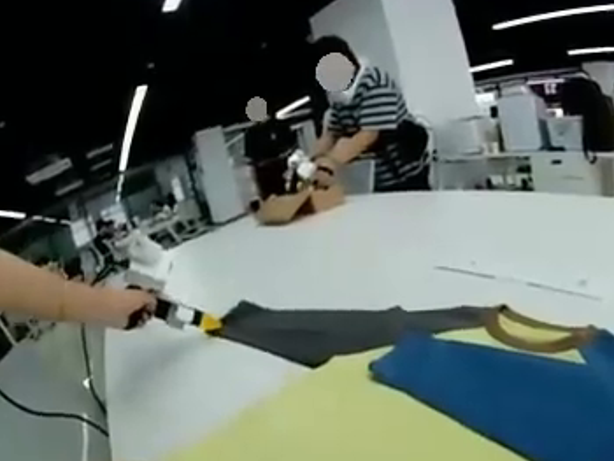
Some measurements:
Give the depth of the surface at (185,235) relative to the camera. (Unit: millimetres)
5705
If I'm looking through this camera, how far away is the surface at (71,293) (millimetres)?
461
What distance is the surface at (599,342) from the camera at (millimetres)?
270
If I'm looking through this camera, how far away is the surface at (225,414) (millimetres)?
365
